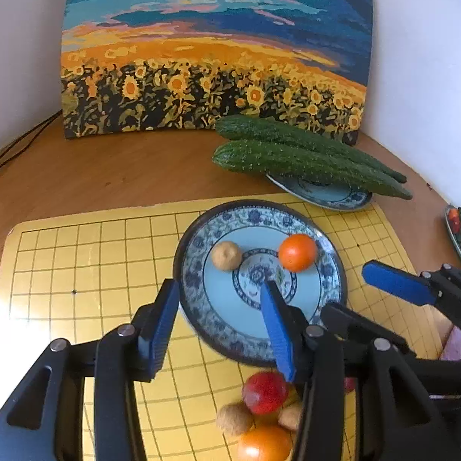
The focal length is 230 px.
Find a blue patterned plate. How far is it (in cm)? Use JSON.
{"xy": [228, 331], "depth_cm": 15.7}
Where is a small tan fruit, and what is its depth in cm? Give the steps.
Location: (227, 255)
Endpoints: (211, 258), (242, 253)
Size in pixels = sqrt((242 - 211)^2 + (258 - 253)^2) = 31 px
Real size: about 2.4 cm
Distance from the camera = focal length * real size / size in pixels = 230 * 2.4 / 31 = 17.8 cm
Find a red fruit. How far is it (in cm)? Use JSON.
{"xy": [265, 392], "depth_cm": 11.5}
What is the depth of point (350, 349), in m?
0.067
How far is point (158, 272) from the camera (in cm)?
18.3
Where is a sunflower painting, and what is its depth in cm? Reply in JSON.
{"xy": [216, 53], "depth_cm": 25.2}
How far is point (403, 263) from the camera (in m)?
0.227
